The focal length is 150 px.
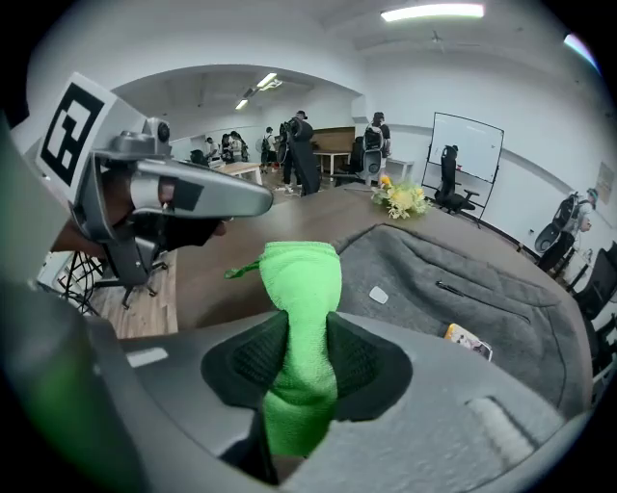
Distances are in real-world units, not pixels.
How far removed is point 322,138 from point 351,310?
4898mm

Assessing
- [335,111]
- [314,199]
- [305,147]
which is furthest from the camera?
[335,111]

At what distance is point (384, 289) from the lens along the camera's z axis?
0.572ft

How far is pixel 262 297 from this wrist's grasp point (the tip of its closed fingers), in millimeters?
121

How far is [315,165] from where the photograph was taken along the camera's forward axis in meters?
1.271

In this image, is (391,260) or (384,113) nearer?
(391,260)

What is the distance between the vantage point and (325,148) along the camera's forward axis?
3.978 m

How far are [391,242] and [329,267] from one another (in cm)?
14.8

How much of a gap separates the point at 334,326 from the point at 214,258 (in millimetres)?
293

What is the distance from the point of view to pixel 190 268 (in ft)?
0.827

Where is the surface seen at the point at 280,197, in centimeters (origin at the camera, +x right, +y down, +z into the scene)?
(-59.0, -87.3, 286.5)

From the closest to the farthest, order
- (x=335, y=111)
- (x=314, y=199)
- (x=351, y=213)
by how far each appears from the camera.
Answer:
(x=351, y=213) → (x=314, y=199) → (x=335, y=111)

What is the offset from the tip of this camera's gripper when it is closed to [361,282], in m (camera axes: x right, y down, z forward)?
(0.075, 0.002, 0.075)

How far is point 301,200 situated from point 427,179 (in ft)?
10.218

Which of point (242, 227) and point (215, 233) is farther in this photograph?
point (242, 227)

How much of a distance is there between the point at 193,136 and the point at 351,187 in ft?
21.994

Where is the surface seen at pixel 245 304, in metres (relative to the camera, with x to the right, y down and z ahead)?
(-0.093, 0.094, 0.194)

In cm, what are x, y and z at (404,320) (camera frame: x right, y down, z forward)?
(11.2, 9.4, 14.1)

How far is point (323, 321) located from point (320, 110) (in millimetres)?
4990

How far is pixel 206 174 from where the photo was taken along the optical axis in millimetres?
77

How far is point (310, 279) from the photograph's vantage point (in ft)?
0.332

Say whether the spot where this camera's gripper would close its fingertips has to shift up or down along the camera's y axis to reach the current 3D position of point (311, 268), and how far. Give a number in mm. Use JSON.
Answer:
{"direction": "up", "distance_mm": 33}

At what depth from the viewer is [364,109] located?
7.890ft

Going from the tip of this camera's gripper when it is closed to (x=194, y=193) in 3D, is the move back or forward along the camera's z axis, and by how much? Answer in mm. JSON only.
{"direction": "back", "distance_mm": 33}

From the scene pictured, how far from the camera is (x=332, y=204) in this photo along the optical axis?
48.8cm

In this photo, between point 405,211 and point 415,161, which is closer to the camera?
point 405,211

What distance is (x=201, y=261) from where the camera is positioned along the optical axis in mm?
270
